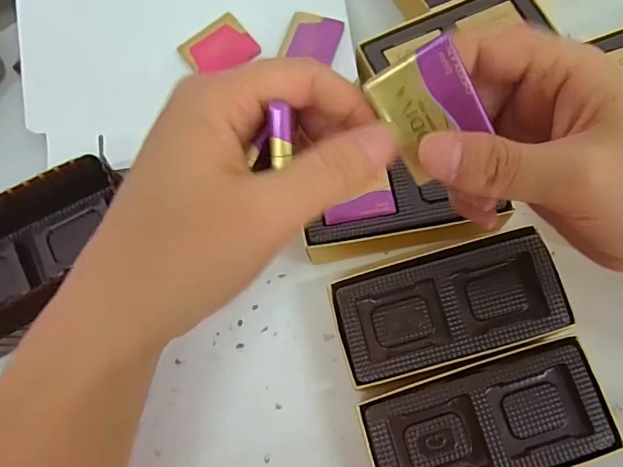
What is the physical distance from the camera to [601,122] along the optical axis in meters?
0.13

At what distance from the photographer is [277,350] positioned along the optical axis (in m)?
0.26

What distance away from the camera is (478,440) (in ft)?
0.66

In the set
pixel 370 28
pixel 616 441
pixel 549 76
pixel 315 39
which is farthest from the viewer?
pixel 370 28

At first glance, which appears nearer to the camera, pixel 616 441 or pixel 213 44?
pixel 616 441

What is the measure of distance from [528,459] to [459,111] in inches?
6.25

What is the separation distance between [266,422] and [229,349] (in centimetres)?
4.6

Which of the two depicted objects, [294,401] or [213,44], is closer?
[294,401]

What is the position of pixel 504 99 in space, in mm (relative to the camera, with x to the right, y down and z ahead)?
(71, -48, 161)

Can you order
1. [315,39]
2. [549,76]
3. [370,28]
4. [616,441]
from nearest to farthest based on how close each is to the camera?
[549,76]
[616,441]
[315,39]
[370,28]

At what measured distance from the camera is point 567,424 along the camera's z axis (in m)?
0.20

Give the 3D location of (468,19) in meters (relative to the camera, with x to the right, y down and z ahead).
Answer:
(0.099, -0.131, 0.282)

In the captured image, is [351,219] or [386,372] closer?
[386,372]

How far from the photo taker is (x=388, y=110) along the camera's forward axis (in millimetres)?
154

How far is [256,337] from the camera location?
0.26 m

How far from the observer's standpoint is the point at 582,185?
0.416 ft

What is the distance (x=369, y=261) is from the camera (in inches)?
10.62

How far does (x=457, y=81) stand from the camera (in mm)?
148

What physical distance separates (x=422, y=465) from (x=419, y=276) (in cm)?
9.1

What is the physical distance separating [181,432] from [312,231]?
5.09 inches

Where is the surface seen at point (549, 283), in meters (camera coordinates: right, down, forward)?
(0.119, 0.025, 0.211)

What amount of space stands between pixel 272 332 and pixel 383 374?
7.4 cm

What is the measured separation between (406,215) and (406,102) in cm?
10.0
